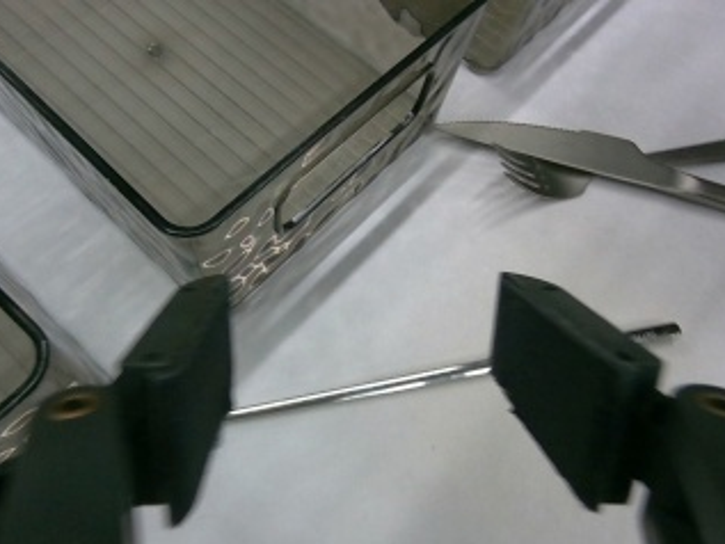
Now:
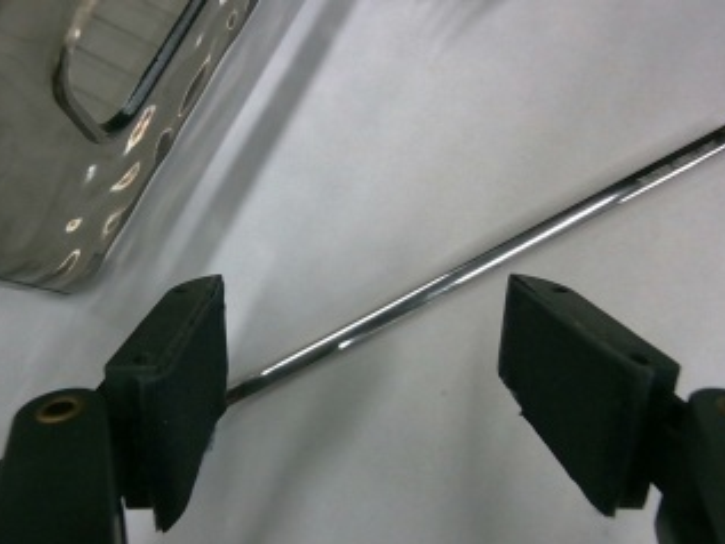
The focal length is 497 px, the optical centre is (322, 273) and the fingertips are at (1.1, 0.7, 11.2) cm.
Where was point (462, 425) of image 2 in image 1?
[442, 473]
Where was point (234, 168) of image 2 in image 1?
[335, 268]
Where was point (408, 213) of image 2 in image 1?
[437, 324]
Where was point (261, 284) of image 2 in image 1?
[332, 342]
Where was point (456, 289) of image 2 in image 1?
[457, 380]
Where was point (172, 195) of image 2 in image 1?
[294, 275]
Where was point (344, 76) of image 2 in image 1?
[415, 232]
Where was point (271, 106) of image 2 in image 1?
[366, 238]
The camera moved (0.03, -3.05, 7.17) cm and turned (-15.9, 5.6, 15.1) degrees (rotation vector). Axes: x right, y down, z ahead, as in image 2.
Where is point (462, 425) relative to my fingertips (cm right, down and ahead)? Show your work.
Match in image 1: (442, 473)
Lens distortion: small
With the camera's turn undone = (442, 473) rotated by (15.9, -5.6, -15.1) degrees = (413, 296)
Disparity in y = 296 - 425 = -129 px
Pixels from centre = 296 - 273 = 23 px
Depth = (focal length * move down - pixels from centre * move ahead) / disparity = (497 * (-3.05) - 23 * 7.17) / (-129) = (-1515.85 - 164.91) / (-129) = -1680.76 / (-129) = 13.0 cm
Right of the camera = (x - centre x) * depth / focal length = (462 - 322) * 13.0 / 497 = 3.7 cm
Down from the camera = (y - centre y) * depth / focal length = (425 - 273) * 13.0 / 497 = 4.0 cm
Offset = (right, down, depth) - fingertips = (3.7, 4.0, 13.0) - (1.1, 0.7, 11.2) = (2.6, 3.3, 1.8) cm
Between the fingers? no
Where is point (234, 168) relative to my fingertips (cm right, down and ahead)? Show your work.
Match in image 1: (335, 268)
Lens distortion: small
With the camera's turn undone = (335, 268) rotated by (15.9, -5.6, -15.1) degrees = (266, 131)
Disparity in y = 131 - 168 = -37 px
Pixels from centre = 131 - 273 = -142 px
Depth = (focal length * move down - pixels from centre * move ahead) / disparity = (497 * (-3.05) - (-142) * 7.17) / (-37) = (-1515.85 - (-1018.14)) / (-37) = -497.71 / (-37) = 13.5 cm
Right of the camera = (x - centre x) * depth / focal length = (234 - 322) * 13.5 / 497 = -2.4 cm
Down from the camera = (y - centre y) * depth / focal length = (168 - 273) * 13.5 / 497 = -2.9 cm
Offset = (right, down, depth) - fingertips = (-2.4, -2.9, 13.5) - (1.1, 0.7, 11.2) = (-3.5, -3.6, 2.3) cm
Between the fingers? no
